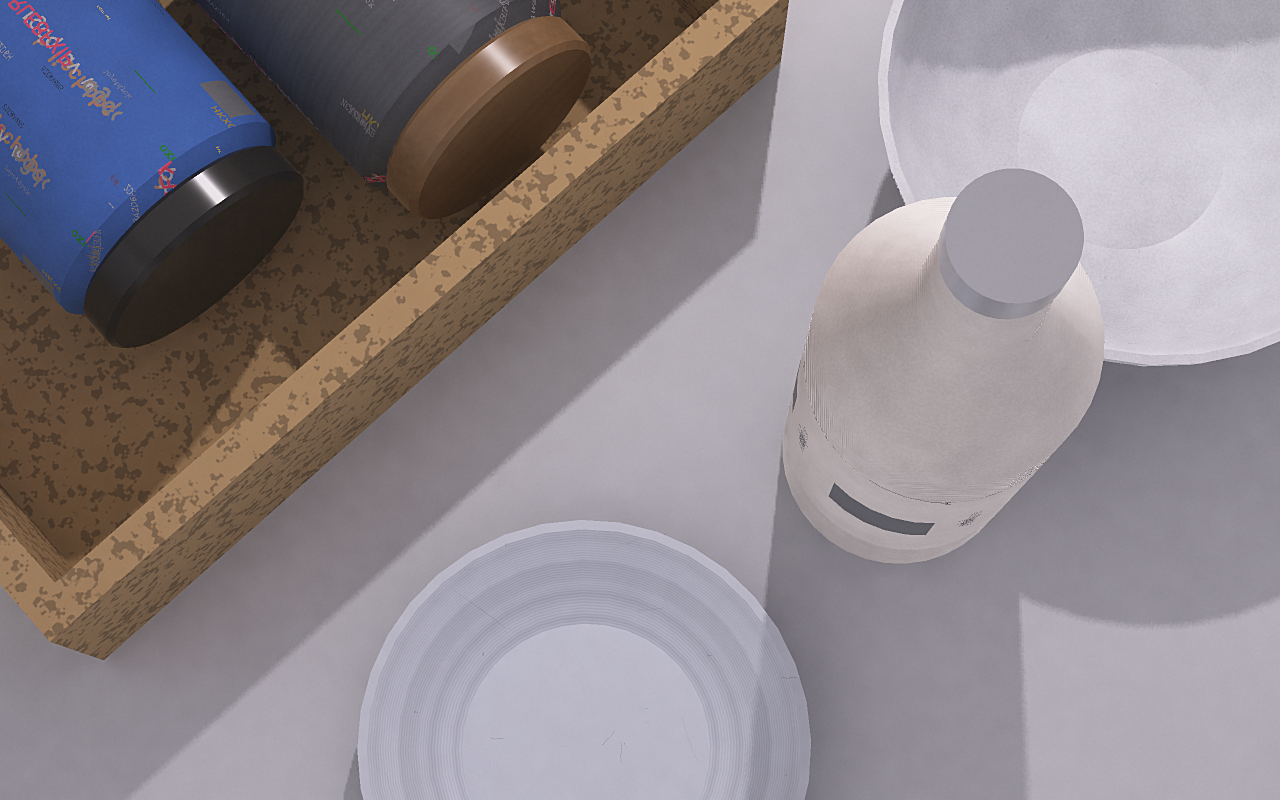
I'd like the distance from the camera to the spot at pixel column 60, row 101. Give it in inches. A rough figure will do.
31 inches
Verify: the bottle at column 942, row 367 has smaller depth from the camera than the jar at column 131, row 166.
yes
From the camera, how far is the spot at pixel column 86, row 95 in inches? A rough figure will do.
31 inches
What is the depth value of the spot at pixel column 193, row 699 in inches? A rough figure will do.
34 inches
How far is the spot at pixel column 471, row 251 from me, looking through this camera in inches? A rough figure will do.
32 inches
